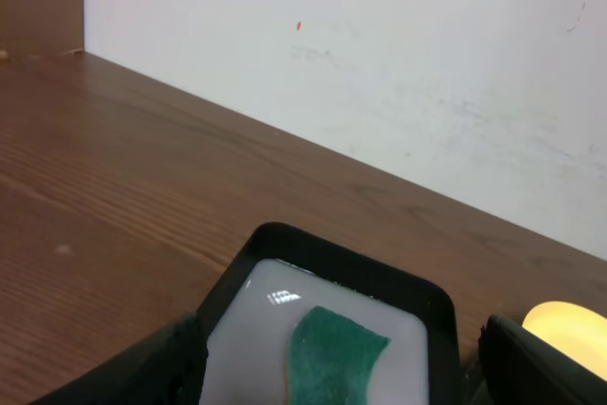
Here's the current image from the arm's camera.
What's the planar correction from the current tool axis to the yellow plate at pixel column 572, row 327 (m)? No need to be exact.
The gripper should go 0.23m to the right and 0.20m down.
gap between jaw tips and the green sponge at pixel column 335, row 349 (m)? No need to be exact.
0.17m in a straight line.
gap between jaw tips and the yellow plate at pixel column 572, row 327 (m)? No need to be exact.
0.37m in a straight line.
